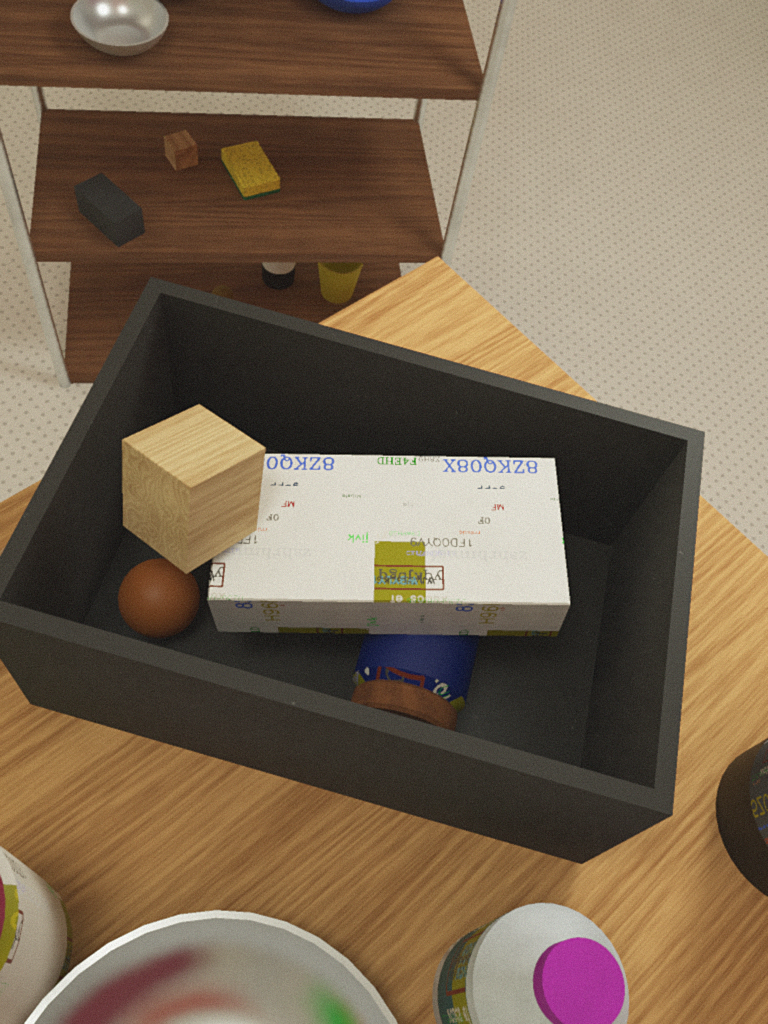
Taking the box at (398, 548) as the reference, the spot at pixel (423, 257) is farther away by 94.4 cm.
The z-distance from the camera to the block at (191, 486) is 38.6 cm.
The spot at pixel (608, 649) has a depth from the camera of 51.0 cm.
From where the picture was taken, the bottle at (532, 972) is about 33.9 cm away.
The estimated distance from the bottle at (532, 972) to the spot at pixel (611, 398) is 143.5 cm.
